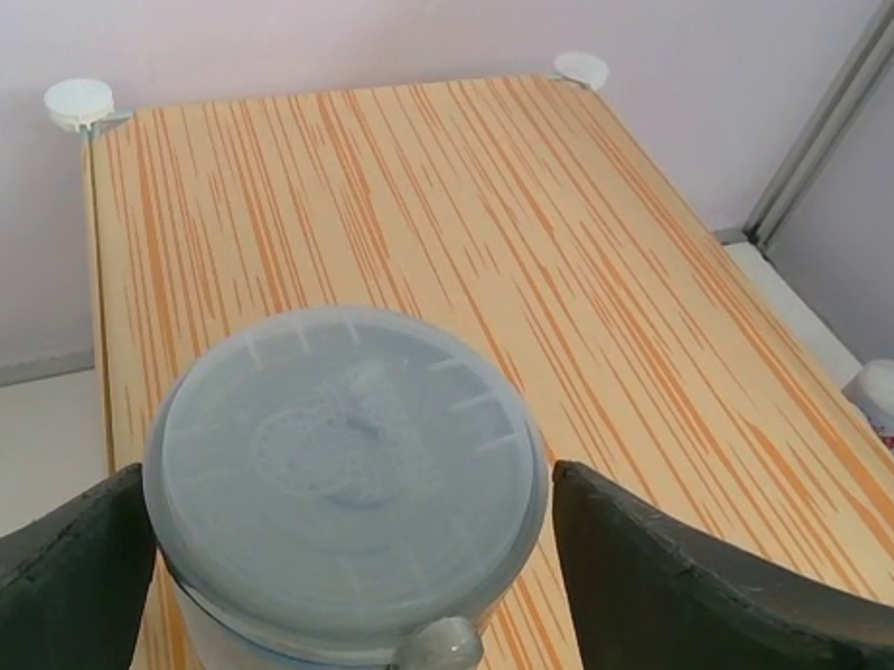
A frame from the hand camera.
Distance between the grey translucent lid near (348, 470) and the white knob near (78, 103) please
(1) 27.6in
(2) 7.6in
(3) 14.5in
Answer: (3) 14.5in
